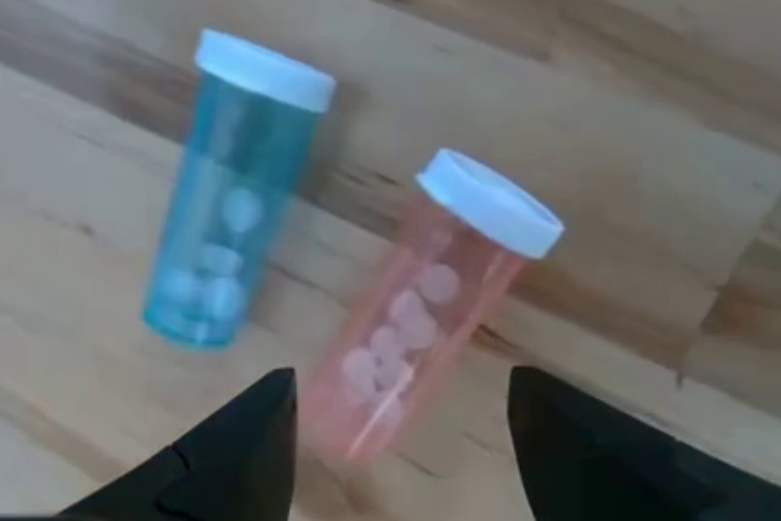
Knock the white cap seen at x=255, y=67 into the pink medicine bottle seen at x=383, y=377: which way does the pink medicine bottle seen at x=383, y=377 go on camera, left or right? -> right
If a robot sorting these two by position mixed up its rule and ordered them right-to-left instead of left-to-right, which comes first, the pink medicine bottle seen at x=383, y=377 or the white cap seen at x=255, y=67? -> the pink medicine bottle
